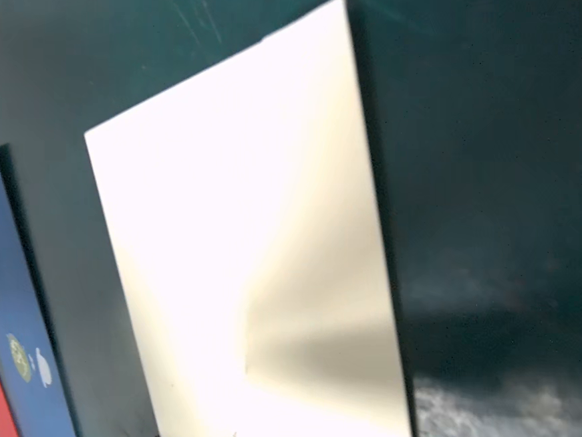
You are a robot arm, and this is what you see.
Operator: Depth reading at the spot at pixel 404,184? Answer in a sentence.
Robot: It's roughly 3.4 inches from the lens.
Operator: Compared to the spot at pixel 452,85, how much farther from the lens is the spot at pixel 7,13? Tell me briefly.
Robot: About 4.1 inches.
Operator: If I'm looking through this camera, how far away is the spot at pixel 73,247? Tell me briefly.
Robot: Roughly 7.2 inches.
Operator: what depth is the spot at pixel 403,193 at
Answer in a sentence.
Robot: I'd say 3.4 inches.
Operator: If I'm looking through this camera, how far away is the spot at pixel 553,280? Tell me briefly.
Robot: Somewhere near 2.8 inches.
